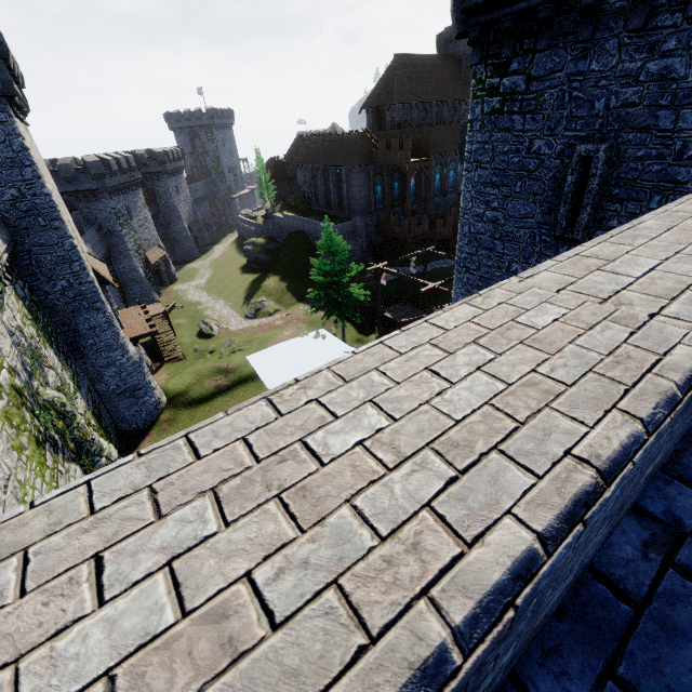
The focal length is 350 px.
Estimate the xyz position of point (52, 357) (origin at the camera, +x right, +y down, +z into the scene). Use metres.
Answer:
(-15.02, 0.58, 17.70)

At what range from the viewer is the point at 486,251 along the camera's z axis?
12414 mm

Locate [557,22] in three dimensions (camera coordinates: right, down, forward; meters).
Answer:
(5.19, -7.95, 8.49)

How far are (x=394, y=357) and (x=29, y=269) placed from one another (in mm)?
25525

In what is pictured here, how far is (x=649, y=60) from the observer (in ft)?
24.6

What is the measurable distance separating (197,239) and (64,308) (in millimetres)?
51485

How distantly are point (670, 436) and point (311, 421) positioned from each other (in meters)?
1.47

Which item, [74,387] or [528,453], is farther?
[74,387]

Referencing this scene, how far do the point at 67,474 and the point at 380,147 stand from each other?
4082cm

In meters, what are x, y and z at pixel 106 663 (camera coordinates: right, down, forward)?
(-0.45, 0.60, 0.65)

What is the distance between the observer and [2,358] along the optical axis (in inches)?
467

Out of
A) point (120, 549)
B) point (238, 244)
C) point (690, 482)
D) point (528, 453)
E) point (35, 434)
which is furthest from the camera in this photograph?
point (238, 244)

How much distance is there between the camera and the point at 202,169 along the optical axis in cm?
7800

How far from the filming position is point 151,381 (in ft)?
84.2

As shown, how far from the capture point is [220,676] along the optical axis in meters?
0.62

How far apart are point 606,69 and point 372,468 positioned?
455 inches

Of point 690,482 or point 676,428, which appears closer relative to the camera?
point 676,428

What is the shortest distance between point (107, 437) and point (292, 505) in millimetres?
26127

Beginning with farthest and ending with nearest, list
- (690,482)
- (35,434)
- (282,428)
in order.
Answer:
1. (35,434)
2. (690,482)
3. (282,428)

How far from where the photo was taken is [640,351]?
1327 millimetres

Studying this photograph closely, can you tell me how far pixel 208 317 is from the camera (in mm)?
41250

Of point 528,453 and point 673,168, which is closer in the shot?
point 528,453

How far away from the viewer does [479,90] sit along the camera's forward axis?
34.7 ft
